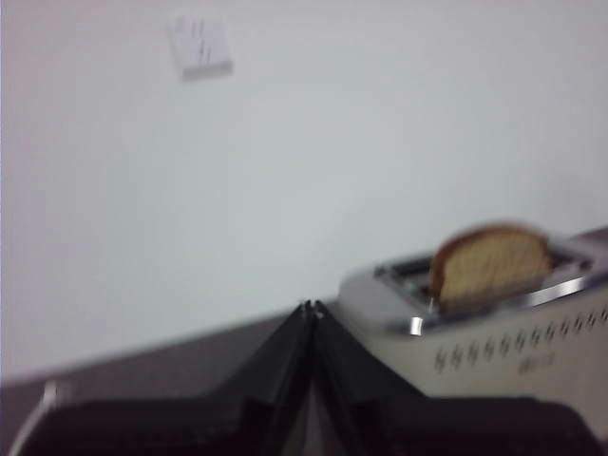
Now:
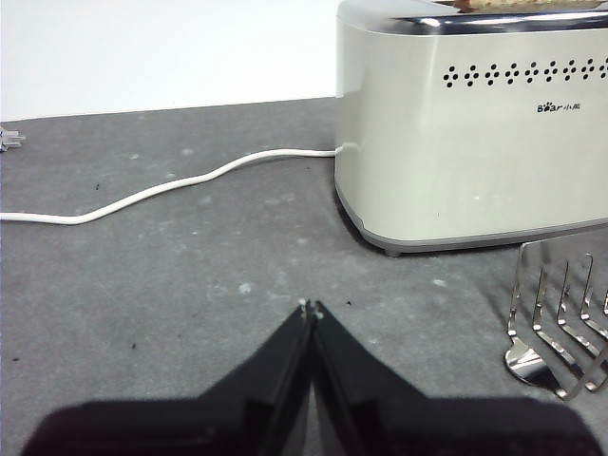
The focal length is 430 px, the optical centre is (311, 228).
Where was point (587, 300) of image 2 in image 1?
out of view
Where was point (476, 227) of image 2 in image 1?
out of view
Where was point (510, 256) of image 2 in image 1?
out of view
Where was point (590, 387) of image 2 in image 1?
out of view
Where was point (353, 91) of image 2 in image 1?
hidden
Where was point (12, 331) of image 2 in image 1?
out of view
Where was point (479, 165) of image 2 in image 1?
hidden
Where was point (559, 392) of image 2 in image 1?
out of view
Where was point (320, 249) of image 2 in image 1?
out of view
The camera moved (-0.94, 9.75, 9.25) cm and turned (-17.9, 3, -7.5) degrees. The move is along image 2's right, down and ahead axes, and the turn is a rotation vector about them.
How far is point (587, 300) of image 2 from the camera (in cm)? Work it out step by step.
Match in image 1: out of view, so can't triangulate
Depth ≈ 30.0 cm
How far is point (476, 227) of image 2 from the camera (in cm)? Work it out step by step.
Match in image 1: out of view, so can't triangulate
Depth ≈ 33.7 cm
